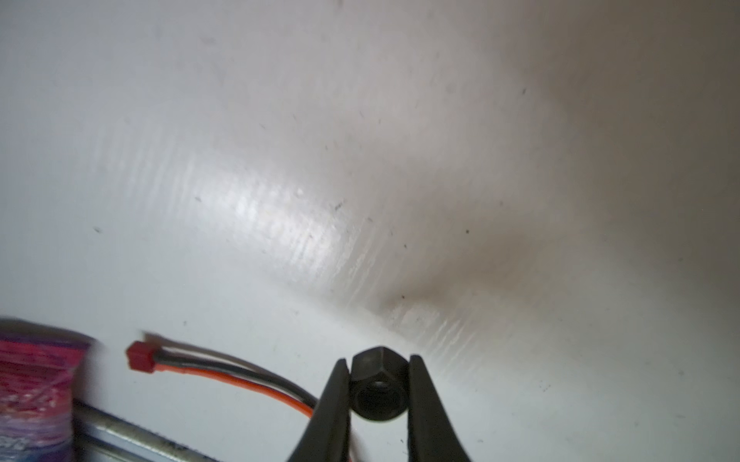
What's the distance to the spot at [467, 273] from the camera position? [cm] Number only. 11.5
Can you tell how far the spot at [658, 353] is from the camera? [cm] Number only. 12.5
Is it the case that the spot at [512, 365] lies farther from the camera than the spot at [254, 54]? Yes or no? yes
